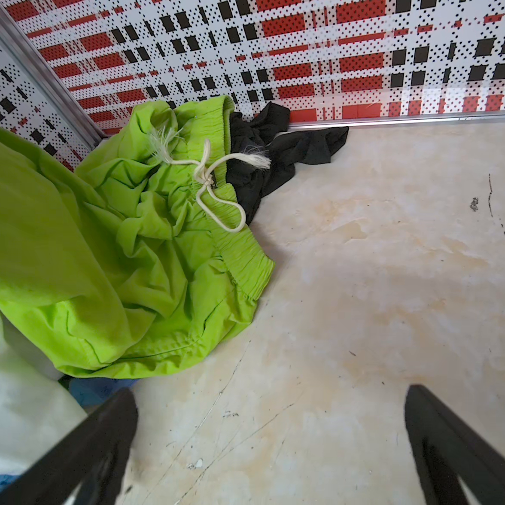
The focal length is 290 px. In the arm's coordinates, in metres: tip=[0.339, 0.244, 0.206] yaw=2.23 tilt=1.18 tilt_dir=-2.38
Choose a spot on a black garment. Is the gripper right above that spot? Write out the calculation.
Black garment: pixel (310, 147)
Where the gripper would land: (327, 462)
Offset right in the image ≈ 0.026 m (as if seen from straight overhead; perspective puts the point's pixel left of the landing spot)
Offset up in the image ≈ 0.355 m
Image right, in the arm's axes = (cos(yaw), sin(yaw)) = (cos(2.23), sin(2.23)) = (-0.612, 0.790)
Image up, in the arm's axes = (-sin(yaw), cos(yaw)) = (-0.790, -0.612)
Move = offset right × image right + offset up × image up = 0.026 × (-0.612, 0.790) + 0.355 × (-0.790, -0.612) = (-0.296, -0.197) m
Goal = tip + move = (0.339, 0.244) + (-0.296, -0.197) = (0.043, 0.047) m
Distance to move = √((-0.296)² + (-0.197)²) = 0.356 m
Lined up (within 0.02 m)? 0.356 ≥ 0.02, so no
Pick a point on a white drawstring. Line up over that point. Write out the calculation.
White drawstring: pixel (204, 173)
Where the gripper would land: (327, 462)
Offset right in the image ≈ -0.102 m
Offset up in the image ≈ 0.260 m
Image right, in the arm's axes = (cos(yaw), sin(yaw)) = (cos(2.23), sin(2.23)) = (-0.612, 0.790)
Image up, in the arm's axes = (-sin(yaw), cos(yaw)) = (-0.790, -0.612)
Move = offset right × image right + offset up × image up = -0.102 × (-0.612, 0.790) + 0.260 × (-0.790, -0.612) = (-0.143, -0.240) m
Goal = tip + move = (0.339, 0.244) + (-0.143, -0.240) = (0.196, 0.004) m
Distance to move = √((-0.143)² + (-0.240)²) = 0.279 m
Lined up already (within 0.02 m)? 0.279 ≥ 0.02, so no
